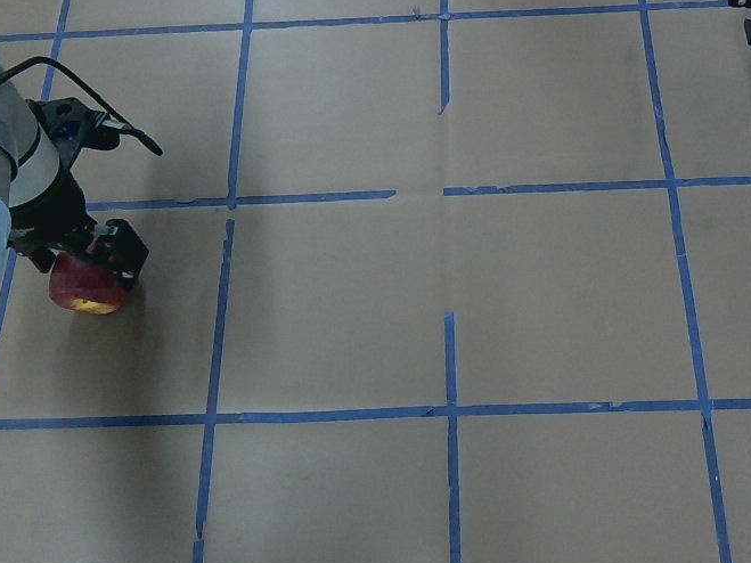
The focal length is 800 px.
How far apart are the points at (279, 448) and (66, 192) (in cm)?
31.3
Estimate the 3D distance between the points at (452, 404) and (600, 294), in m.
0.190
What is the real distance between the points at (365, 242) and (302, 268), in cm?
7.3
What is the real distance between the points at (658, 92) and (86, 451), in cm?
72.3
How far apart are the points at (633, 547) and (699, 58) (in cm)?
54.6
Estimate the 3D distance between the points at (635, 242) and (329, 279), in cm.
32.7
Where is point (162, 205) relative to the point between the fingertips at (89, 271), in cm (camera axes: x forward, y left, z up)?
8.5, -4.6, 6.7
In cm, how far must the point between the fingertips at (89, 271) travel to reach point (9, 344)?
12.3
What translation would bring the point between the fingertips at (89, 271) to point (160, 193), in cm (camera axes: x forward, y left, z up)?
9.1, -4.1, 8.2
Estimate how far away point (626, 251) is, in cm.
84.4
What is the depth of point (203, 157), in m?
0.917
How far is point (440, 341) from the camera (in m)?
0.810
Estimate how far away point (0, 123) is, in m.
0.568
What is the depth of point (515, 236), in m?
0.862
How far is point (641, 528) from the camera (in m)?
0.734
